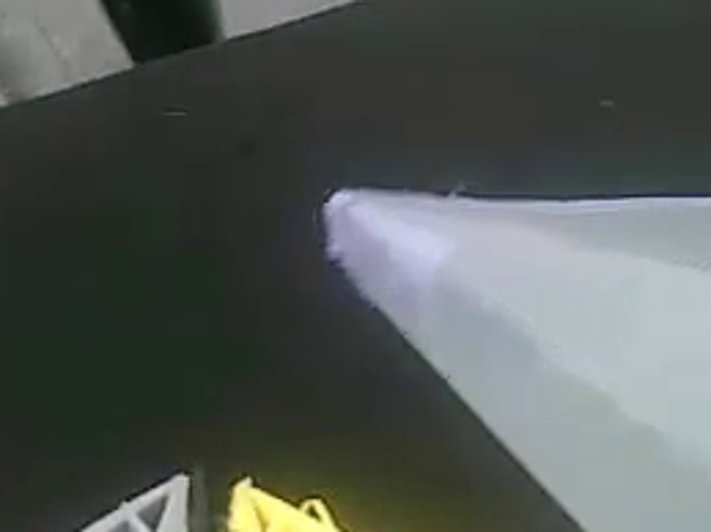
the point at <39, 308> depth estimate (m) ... 0.364
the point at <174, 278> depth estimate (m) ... 0.369
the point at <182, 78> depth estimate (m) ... 0.474
